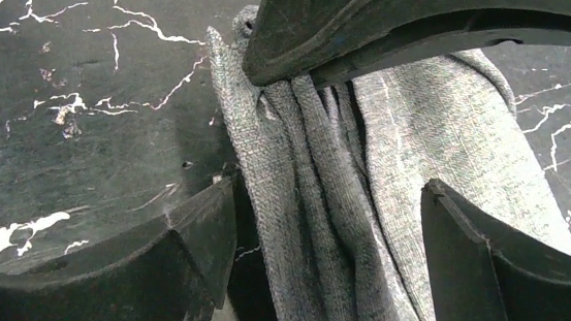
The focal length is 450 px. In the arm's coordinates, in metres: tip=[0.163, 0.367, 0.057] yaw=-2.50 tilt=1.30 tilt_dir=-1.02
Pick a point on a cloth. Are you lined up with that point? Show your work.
Cloth: pixel (355, 228)
Spot straight below the gripper: (328, 187)
Error right in the image ≈ 0.008 m
Error up in the image ≈ -0.014 m
Image right, in the arm's axes = (cos(yaw), sin(yaw)) = (cos(-2.50), sin(-2.50)) = (-0.801, -0.598)
Image up, in the arm's axes = (-sin(yaw), cos(yaw)) = (0.598, -0.801)
Move = error right × image right + error up × image up = 0.008 × (-0.801, -0.598) + (-0.014) × (0.598, -0.801) = (-0.015, 0.006) m
New position = tip + move = (0.163, 0.367) + (-0.015, 0.006) = (0.148, 0.373) m
Distance to move = √((-0.015)² + 0.006²) = 0.016 m
Lined up (within 0.02 m)? 0.016 < 0.02, so yes
